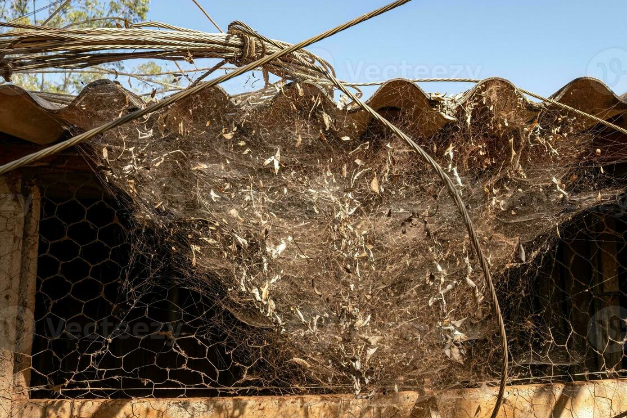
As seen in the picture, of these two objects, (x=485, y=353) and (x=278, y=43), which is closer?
(x=278, y=43)

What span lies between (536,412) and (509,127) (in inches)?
58.1

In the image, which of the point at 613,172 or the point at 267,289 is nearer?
the point at 267,289

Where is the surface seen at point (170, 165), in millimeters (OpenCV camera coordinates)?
(-677, -205, 2801)

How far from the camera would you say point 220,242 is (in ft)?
9.04

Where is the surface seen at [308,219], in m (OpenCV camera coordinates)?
(-0.02, 0.05, 2.74)

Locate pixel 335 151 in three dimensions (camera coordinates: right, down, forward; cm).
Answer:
(11, -28, 276)

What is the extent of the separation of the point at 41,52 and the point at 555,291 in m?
4.09

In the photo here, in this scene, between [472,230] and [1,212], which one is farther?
[1,212]

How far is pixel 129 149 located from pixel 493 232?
1.76 m

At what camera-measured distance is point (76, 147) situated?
297 centimetres

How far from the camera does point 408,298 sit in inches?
107

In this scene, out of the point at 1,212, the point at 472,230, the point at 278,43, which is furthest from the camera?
the point at 1,212

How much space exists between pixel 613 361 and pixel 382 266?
3206 millimetres

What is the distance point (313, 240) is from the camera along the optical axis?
107 inches

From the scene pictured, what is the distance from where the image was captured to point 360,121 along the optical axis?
2676mm

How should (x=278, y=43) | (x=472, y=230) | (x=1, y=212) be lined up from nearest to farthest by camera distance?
(x=472, y=230)
(x=278, y=43)
(x=1, y=212)

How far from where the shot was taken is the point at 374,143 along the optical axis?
9.17 ft

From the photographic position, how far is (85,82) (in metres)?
3.22

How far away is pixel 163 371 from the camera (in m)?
5.69

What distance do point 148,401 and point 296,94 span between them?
1.65 m

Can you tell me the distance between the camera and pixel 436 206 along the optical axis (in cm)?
274

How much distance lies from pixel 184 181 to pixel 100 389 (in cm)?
111
